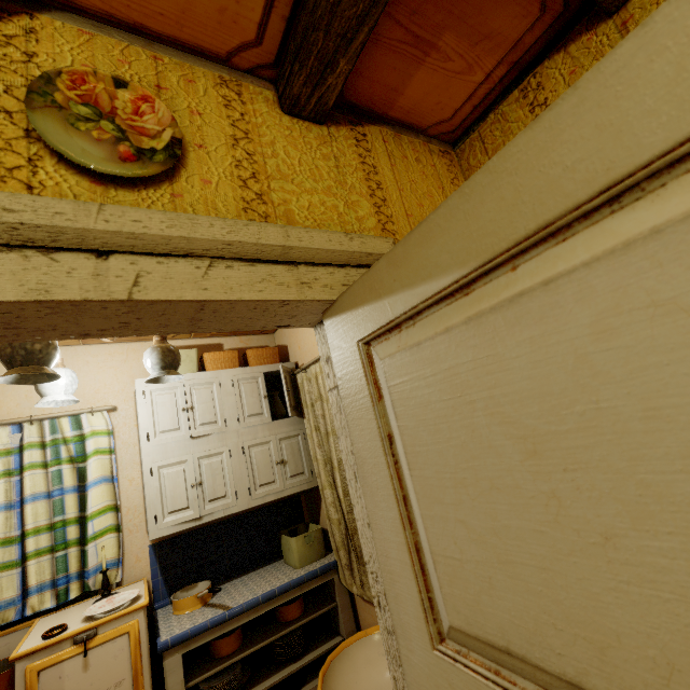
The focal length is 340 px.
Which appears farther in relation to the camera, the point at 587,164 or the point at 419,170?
the point at 419,170

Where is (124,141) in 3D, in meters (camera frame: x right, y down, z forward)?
(-0.52, -0.48, 0.82)

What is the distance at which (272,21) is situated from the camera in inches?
38.8

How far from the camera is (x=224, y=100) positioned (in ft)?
3.37

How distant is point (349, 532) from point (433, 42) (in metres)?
2.60

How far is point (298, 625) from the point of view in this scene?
8.12 feet

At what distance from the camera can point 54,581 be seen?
7.62 ft

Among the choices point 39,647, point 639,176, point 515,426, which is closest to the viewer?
point 639,176

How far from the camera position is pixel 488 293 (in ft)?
1.88

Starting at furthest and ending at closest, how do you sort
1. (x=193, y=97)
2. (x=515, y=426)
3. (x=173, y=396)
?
(x=173, y=396), (x=193, y=97), (x=515, y=426)

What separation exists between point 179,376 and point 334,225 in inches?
59.0

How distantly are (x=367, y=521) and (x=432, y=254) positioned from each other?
74 cm

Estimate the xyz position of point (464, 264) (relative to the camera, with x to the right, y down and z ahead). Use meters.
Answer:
(0.21, -0.14, 0.59)

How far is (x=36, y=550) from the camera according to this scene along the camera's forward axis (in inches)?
91.0

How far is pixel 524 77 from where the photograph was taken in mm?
1324

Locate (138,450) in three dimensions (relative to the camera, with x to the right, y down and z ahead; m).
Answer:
(-1.70, 0.86, 2.84)

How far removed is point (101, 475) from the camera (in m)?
2.57

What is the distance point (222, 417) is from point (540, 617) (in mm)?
2593

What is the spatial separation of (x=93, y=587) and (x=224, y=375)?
5.50 feet

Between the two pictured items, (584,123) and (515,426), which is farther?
(515,426)

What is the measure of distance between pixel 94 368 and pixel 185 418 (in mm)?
965

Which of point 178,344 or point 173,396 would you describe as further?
point 178,344

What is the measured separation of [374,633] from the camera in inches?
83.8
